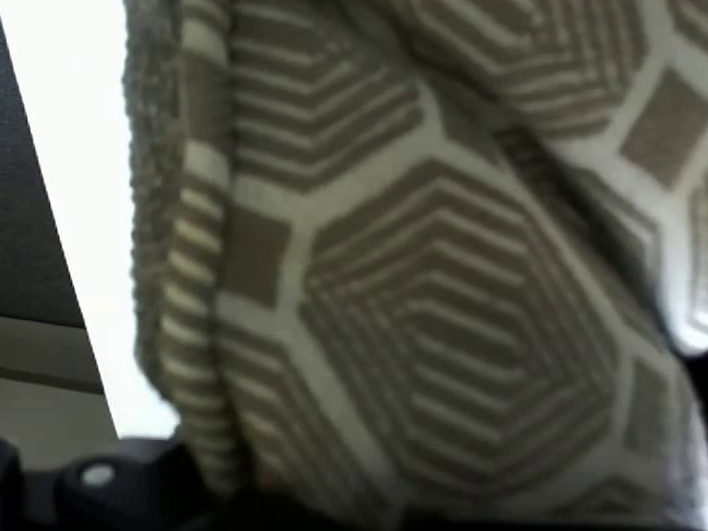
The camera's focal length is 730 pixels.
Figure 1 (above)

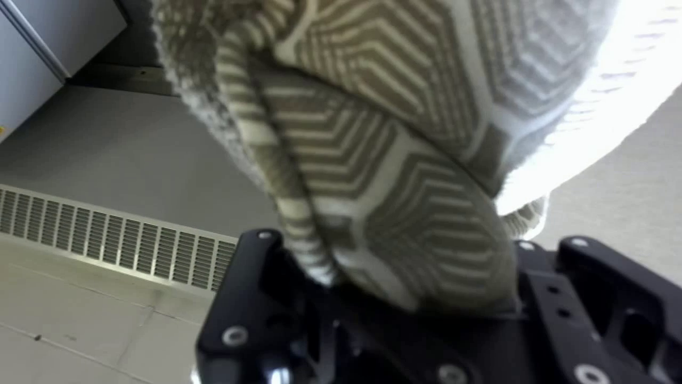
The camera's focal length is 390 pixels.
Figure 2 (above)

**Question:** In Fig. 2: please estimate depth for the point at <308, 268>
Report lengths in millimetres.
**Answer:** Close to 90 millimeters.

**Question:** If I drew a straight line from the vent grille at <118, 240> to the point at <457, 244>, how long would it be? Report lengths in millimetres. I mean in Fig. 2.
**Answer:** The distance is about 1079 millimeters.

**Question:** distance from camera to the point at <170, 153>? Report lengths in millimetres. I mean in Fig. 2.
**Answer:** 1091 millimeters.

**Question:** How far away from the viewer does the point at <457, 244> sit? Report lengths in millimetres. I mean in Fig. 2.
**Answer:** I'd say 83 millimeters.

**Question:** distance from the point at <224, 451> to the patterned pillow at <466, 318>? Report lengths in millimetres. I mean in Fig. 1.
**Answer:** Looks like 36 millimeters.

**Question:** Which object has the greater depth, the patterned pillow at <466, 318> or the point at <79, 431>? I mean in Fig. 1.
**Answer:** The point at <79, 431> sits farther back.

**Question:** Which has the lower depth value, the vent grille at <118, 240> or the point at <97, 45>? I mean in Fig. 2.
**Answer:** Closer: the vent grille at <118, 240>

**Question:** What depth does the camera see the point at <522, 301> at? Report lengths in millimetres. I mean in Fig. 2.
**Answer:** It's 93 millimeters away.

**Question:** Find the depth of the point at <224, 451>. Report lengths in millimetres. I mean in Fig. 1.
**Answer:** The point at <224, 451> sits about 96 millimeters away.

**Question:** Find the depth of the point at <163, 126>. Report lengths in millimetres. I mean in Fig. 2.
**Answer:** It's about 1175 millimeters away.

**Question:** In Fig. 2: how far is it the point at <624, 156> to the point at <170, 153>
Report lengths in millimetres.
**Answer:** Somewhere around 1033 millimeters.

